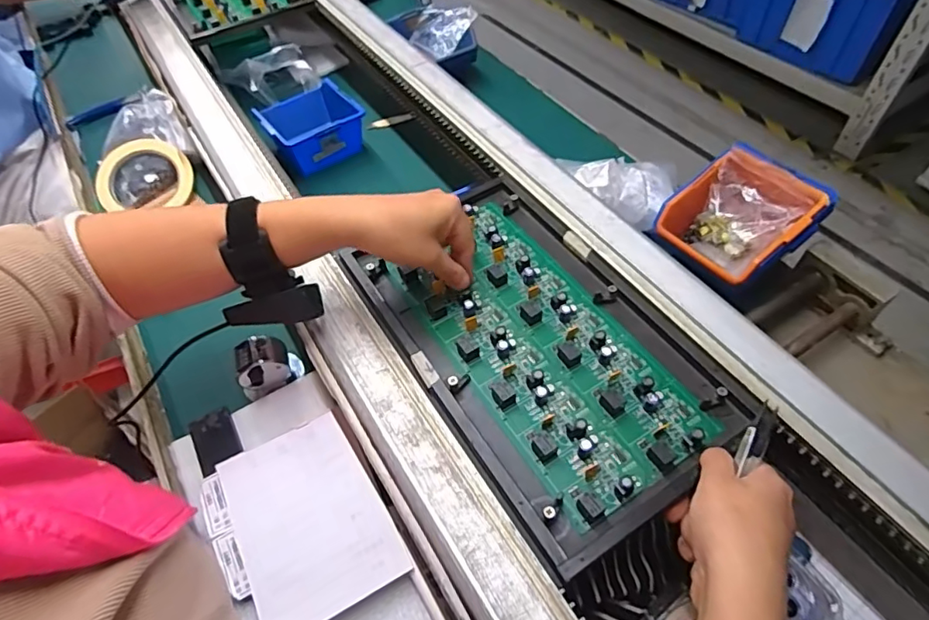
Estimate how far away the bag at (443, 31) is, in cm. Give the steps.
Opposite edges: (409, 40), (475, 40)
Physical span ≈ 10.4 cm
Span in pixels = 475 - 409 = 66 px
Focal length ≈ 540 px
Depth = focal length · physical span / span in pixels = 540 · 10.4 / 66 = 85.1 cm
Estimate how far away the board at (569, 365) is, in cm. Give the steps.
Opposite edges: (353, 254), (581, 574)
Physical span ≈ 31.9 cm
Span in pixels = √((581 - 353)² + (574 - 254)²) = 393 px
Depth = focal length · physical span / span in pixels = 540 · 31.9 / 393 = 43.8 cm
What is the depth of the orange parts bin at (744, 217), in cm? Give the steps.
Opposite edges: (782, 166), (694, 272)
Physical span ≈ 14.2 cm
Span in pixels = √((782 - 694)² + (272 - 166)²) = 138 px
Depth = focal length · physical span / span in pixels = 540 · 14.2 / 138 = 55.6 cm
